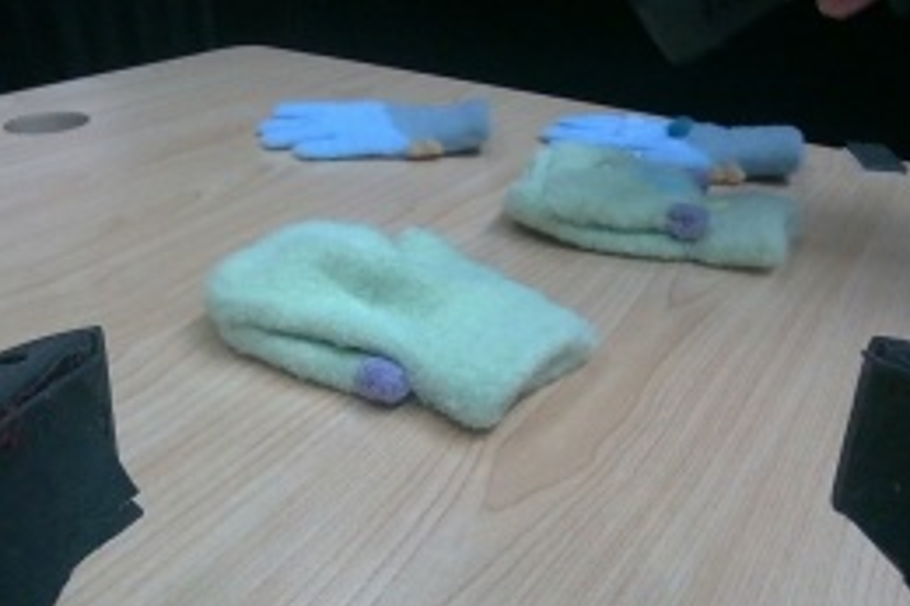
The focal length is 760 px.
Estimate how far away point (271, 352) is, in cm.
23.5
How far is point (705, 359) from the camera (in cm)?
24.8
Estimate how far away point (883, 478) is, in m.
0.09
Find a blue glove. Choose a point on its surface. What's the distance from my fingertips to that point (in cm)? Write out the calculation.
Where the fingertips would meet: at (470, 387), depth ≈ 11.4 cm
Blue glove: at (362, 127), depth ≈ 42.8 cm
Forward = object depth − fingertip depth = 42.8 − 11.4 = 31.4 cm
Right of the fingertips ≈ -3.4 cm
Down from the fingertips ≈ -12.5 cm
Total distance = √(forward² + right² + down²) = √(31.4² + (-3.4)² + (-12.5)²) = 34.0 cm
